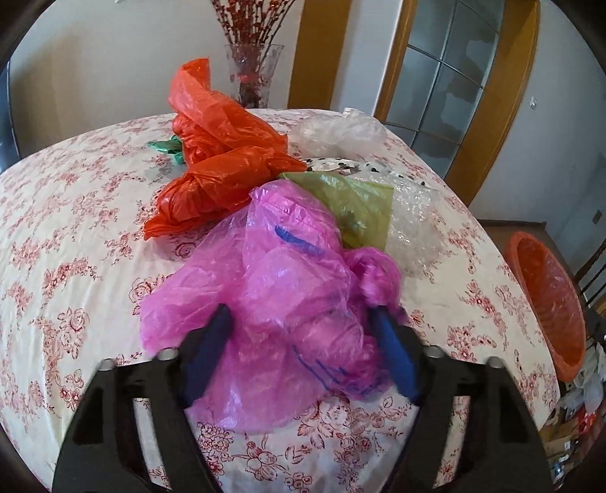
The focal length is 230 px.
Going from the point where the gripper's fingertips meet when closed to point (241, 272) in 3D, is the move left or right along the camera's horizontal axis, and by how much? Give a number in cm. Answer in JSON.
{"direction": "left", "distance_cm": 2.9}

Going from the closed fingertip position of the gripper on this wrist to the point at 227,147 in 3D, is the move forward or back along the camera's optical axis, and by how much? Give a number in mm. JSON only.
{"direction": "forward", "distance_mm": 56}

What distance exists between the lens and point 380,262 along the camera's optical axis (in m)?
0.102

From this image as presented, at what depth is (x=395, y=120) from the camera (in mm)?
1165

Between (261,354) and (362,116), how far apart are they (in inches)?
10.86

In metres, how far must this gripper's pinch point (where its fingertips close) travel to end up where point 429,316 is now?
0.094

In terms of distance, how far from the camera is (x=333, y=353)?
0.275ft

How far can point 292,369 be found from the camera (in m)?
0.090

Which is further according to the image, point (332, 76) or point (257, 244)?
point (332, 76)

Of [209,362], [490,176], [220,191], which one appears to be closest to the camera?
[209,362]

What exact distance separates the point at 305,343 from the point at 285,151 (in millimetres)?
203

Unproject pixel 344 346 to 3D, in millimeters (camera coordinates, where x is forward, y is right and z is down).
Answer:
(85, 16, 39)

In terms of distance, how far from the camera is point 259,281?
0.099m

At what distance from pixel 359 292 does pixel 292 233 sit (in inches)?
1.54

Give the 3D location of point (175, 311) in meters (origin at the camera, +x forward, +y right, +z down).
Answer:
(0.094, -0.059, 0.030)

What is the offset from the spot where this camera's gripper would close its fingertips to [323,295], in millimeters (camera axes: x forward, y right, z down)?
(-42, 8, -16)

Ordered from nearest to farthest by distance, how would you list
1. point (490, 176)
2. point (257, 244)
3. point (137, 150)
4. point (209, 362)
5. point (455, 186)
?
point (209, 362) < point (257, 244) < point (137, 150) < point (490, 176) < point (455, 186)

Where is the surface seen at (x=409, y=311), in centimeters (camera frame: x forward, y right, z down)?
(14.5, 7.4, 4.5)

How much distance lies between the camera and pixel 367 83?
72.7cm

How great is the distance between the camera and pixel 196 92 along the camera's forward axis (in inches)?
6.44

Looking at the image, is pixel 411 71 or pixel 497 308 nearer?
pixel 497 308

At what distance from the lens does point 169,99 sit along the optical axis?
0.574 ft

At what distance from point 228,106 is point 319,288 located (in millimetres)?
188

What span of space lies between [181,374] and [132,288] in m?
0.094

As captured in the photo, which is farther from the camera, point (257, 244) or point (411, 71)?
point (411, 71)

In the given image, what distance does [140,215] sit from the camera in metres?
0.165

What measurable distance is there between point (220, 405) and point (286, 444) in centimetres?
3.7
